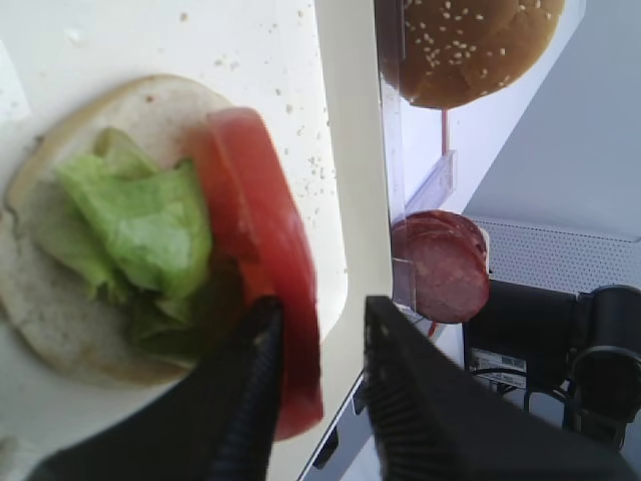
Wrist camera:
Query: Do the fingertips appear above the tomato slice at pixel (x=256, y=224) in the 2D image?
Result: no
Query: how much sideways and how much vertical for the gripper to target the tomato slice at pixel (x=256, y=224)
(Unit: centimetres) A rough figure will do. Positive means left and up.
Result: 1, 3
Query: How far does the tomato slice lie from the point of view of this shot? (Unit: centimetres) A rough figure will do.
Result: 10
